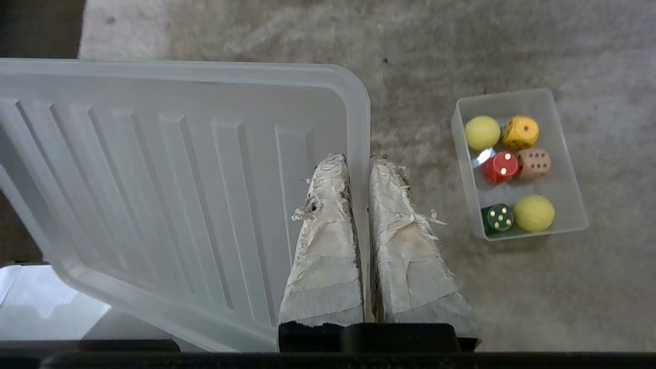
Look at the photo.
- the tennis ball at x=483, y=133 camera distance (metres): 0.62
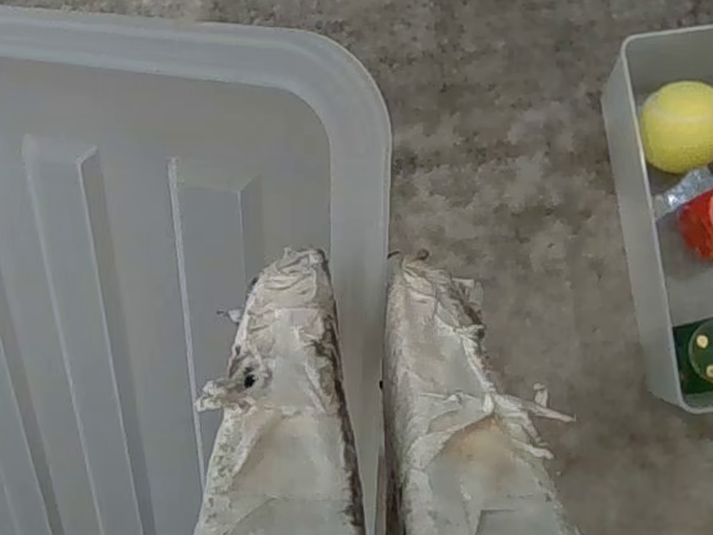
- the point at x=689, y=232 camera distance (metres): 0.63
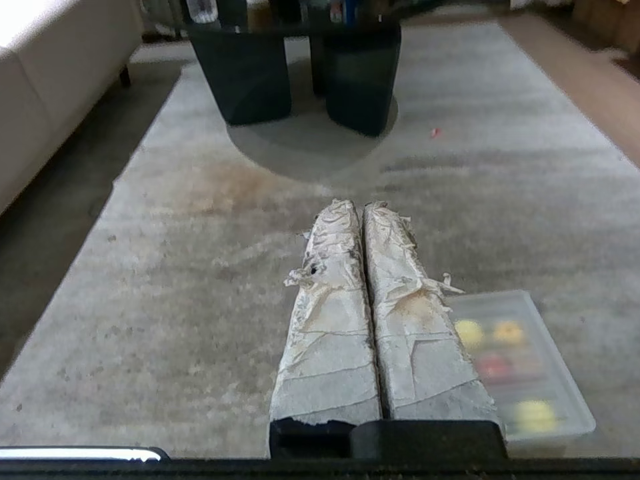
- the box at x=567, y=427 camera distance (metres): 0.65
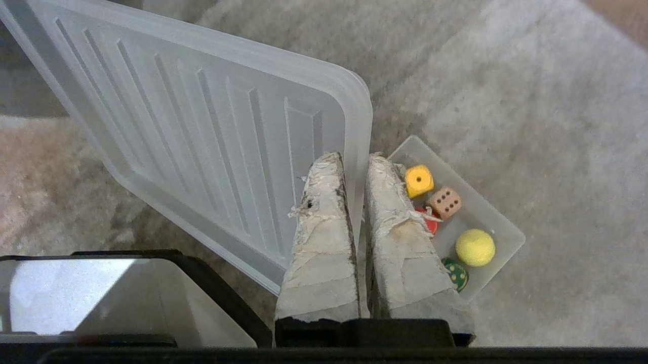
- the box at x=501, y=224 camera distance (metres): 0.57
